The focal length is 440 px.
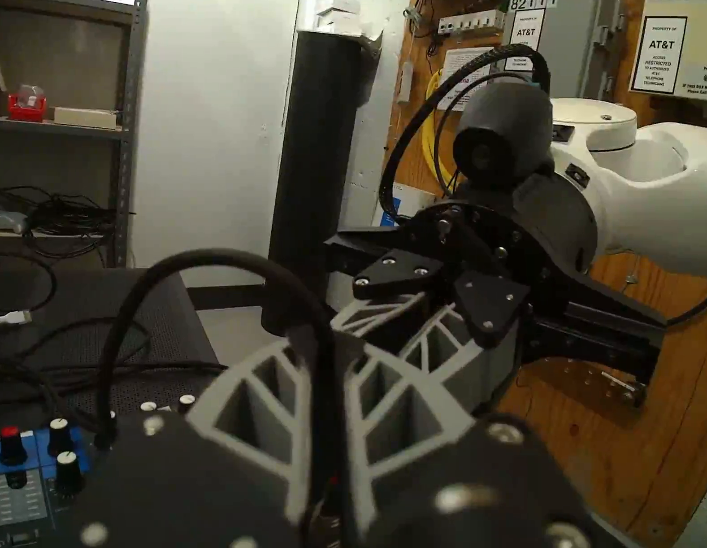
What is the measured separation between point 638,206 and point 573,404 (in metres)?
0.91

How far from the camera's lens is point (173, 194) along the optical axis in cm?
167.2

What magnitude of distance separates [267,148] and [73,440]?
1724 mm

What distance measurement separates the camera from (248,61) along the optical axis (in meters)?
1.65

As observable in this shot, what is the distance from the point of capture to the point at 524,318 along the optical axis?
0.560 feet

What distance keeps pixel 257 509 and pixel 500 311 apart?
4.47 inches

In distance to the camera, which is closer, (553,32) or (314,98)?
(553,32)

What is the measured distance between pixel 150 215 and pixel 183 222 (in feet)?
0.44

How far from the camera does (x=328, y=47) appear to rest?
61.03 inches

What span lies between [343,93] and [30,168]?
1194 mm

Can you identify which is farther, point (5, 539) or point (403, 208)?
point (403, 208)

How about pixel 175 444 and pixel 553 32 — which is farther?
pixel 553 32

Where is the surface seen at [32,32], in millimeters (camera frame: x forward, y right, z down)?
(1219, -1092, -800)

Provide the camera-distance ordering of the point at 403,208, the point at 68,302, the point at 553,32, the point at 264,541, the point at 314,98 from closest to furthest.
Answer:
the point at 264,541 → the point at 68,302 → the point at 553,32 → the point at 403,208 → the point at 314,98

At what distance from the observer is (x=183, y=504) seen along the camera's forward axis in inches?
2.51

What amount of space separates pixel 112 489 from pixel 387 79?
66.20 inches

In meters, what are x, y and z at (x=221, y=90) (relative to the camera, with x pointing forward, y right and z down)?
(1.630, -0.524, -0.724)

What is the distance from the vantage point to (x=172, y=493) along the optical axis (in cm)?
6.5

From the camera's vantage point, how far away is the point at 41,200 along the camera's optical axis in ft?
4.65

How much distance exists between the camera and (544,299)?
6.96 inches

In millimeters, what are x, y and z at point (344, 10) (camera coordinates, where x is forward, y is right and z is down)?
(1531, -27, -999)

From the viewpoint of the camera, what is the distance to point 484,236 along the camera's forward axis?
7.41 inches

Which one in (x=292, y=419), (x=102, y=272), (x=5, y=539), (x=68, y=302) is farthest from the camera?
(x=102, y=272)
